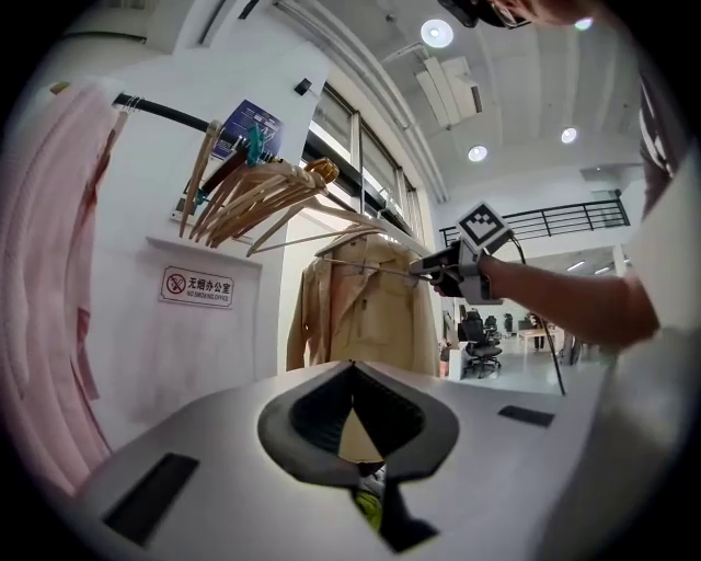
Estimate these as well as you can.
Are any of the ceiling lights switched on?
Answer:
Yes, they are on.
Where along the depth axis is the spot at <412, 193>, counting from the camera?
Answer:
156.0 inches
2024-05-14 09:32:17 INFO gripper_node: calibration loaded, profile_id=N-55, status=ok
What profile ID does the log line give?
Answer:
The profile ID in the log line is N-55.
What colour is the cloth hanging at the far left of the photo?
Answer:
The cloth at the far left is pink.
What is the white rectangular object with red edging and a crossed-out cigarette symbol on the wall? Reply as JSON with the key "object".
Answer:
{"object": "no smoking sign"}
